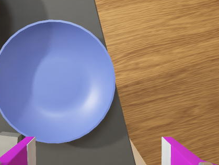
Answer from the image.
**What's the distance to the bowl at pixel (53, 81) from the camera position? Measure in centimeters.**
27.5

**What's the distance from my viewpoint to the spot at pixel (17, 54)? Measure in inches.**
9.9

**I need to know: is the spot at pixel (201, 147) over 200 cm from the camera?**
no

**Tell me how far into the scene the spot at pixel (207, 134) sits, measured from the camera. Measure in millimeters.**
1347

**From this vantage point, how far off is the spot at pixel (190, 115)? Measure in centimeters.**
132.7

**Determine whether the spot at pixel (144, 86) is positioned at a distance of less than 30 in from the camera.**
no

